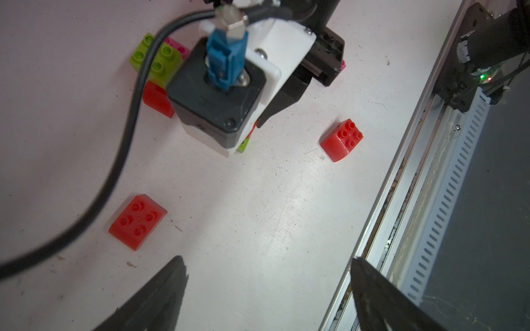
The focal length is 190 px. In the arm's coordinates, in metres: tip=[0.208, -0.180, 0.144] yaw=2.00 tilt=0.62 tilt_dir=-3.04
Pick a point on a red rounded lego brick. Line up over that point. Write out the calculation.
Red rounded lego brick: pixel (343, 139)
Where the gripper would land: (241, 221)
Offset right in the image ≈ 0.131 m
Offset up in the image ≈ 0.096 m
Image right, in the arm's axes = (cos(yaw), sin(yaw)) = (cos(2.00), sin(2.00)) = (-0.416, 0.909)
Image up, in the arm's axes = (-sin(yaw), cos(yaw)) = (-0.909, -0.416)
Move = offset right * image right + offset up * image up = 0.131 * (-0.416, 0.909) + 0.096 * (-0.909, -0.416) = (-0.142, 0.079) m
Goal = tip + move = (0.208, -0.180) + (-0.142, 0.079) = (0.066, -0.101) m
Length of the move = sqrt((-0.142)^2 + 0.079^2) = 0.162 m
Lined up before moving (within 0.02 m)? 0.162 >= 0.02, so no
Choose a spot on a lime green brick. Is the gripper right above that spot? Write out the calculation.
Lime green brick: pixel (168, 60)
Where the gripper would land: (241, 221)
Offset right in the image ≈ -0.072 m
Offset up in the image ≈ 0.145 m
Image right, in the arm's axes = (cos(yaw), sin(yaw)) = (cos(2.00), sin(2.00)) = (-0.416, 0.909)
Image up, in the arm's axes = (-sin(yaw), cos(yaw)) = (-0.909, -0.416)
Move = offset right * image right + offset up * image up = -0.072 * (-0.416, 0.909) + 0.145 * (-0.909, -0.416) = (-0.102, -0.126) m
Goal = tip + move = (0.208, -0.180) + (-0.102, -0.126) = (0.106, -0.306) m
Length of the move = sqrt((-0.102)^2 + (-0.126)^2) = 0.162 m
Lined up (within 0.02 m)? 0.162 >= 0.02, so no
